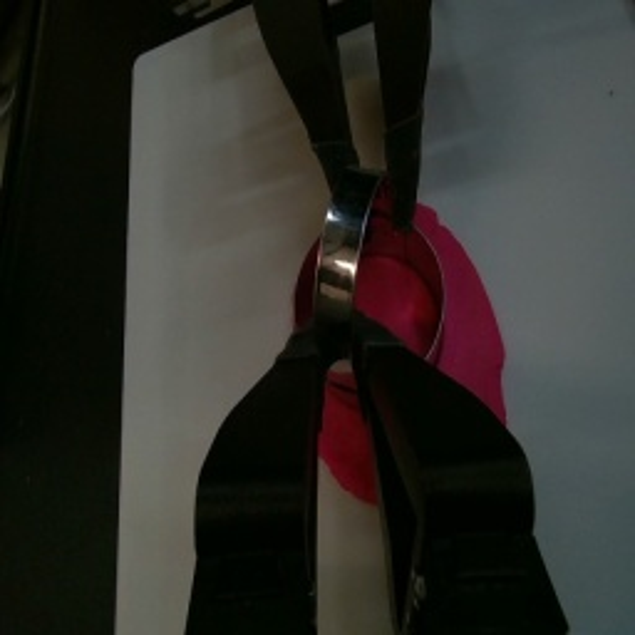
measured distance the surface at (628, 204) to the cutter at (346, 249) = 6.6 in
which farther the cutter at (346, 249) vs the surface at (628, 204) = the surface at (628, 204)
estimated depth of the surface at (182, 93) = 10.8 in
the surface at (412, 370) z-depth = 4.4 in
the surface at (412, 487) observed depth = 3.1 in
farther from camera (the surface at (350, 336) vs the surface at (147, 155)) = the surface at (147, 155)
